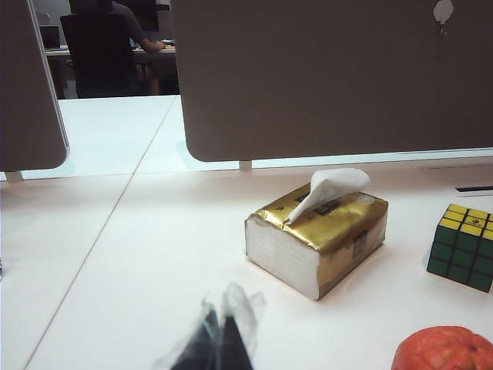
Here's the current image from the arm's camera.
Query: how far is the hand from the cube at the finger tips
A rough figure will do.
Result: ~325 millimetres
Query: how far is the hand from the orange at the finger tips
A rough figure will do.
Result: ~172 millimetres
